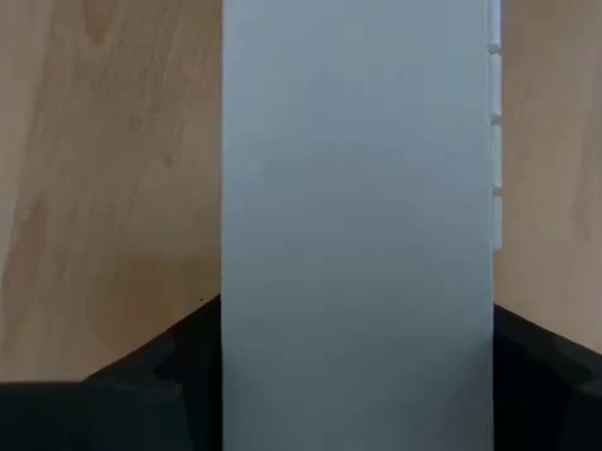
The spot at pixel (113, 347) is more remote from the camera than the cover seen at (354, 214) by 0.05 metres.
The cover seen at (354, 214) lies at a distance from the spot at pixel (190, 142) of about 0.08 metres.
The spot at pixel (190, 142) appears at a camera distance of 0.13 metres.
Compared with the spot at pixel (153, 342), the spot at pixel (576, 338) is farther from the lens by 0.07 metres.
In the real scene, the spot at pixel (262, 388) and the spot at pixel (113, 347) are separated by 0.07 metres, point to point.
